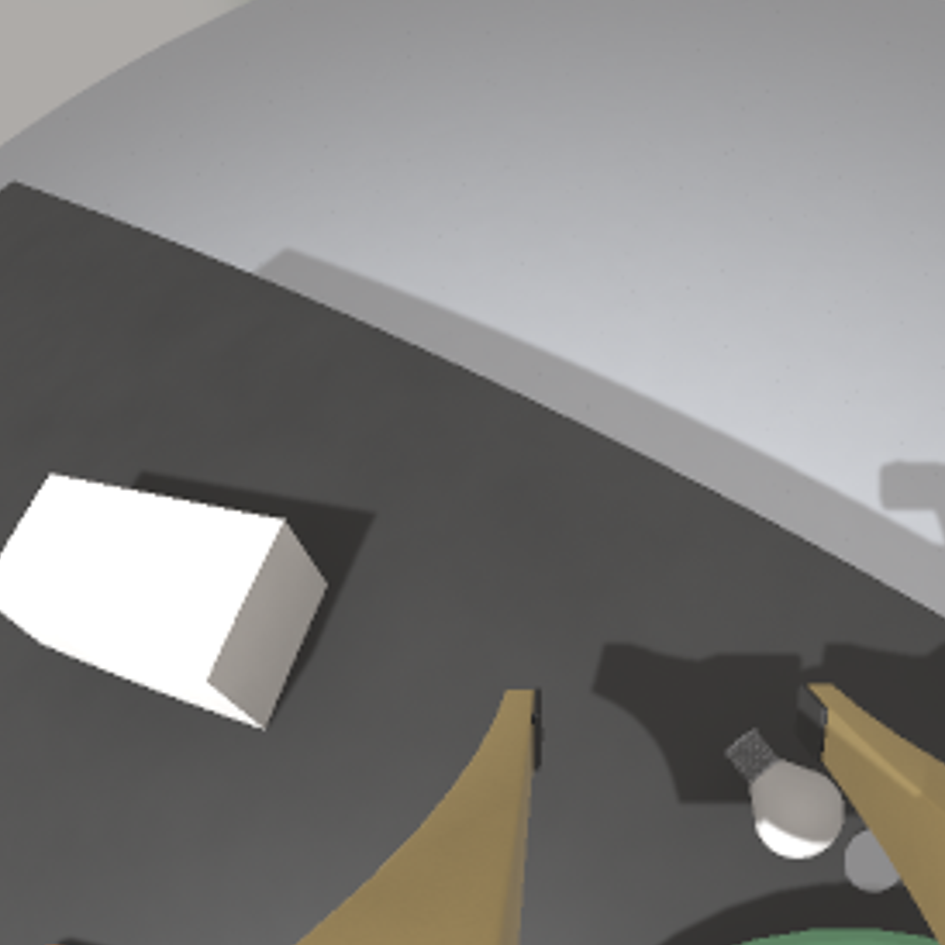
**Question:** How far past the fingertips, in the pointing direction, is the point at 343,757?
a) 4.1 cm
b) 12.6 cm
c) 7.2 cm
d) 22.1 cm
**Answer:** a)

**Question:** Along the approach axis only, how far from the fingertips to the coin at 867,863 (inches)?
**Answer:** 0.2 in.

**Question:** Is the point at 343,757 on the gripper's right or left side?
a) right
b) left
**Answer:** b)

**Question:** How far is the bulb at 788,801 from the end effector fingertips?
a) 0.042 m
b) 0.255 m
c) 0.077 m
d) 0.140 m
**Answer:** a)

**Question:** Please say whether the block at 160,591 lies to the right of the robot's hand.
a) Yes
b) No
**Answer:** b)

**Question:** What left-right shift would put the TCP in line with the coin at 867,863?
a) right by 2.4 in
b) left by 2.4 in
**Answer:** a)

